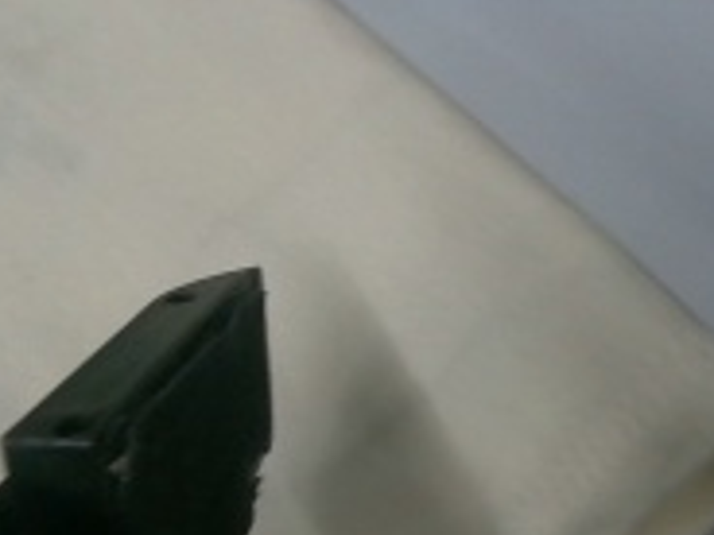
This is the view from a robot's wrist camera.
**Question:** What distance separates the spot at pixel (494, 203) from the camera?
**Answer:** The spot at pixel (494, 203) sits about 0.129 m away.

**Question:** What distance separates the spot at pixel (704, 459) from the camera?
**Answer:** The spot at pixel (704, 459) sits about 0.103 m away.

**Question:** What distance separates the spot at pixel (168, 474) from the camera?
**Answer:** The spot at pixel (168, 474) sits about 0.074 m away.

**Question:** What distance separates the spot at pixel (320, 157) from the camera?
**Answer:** The spot at pixel (320, 157) sits about 0.142 m away.

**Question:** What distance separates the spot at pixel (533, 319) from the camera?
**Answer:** The spot at pixel (533, 319) sits about 0.119 m away.

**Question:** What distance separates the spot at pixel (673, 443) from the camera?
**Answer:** The spot at pixel (673, 443) sits about 0.105 m away.

